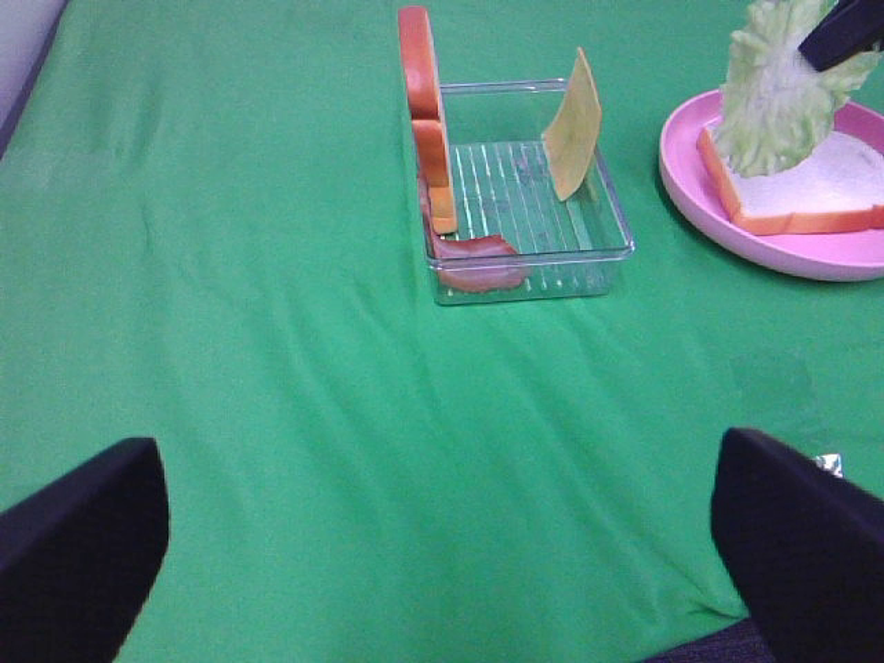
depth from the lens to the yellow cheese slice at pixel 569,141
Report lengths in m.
0.526
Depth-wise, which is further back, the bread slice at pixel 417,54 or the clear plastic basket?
clear plastic basket
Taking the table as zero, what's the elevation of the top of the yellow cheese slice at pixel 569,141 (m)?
0.075
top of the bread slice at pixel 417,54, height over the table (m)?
0.131
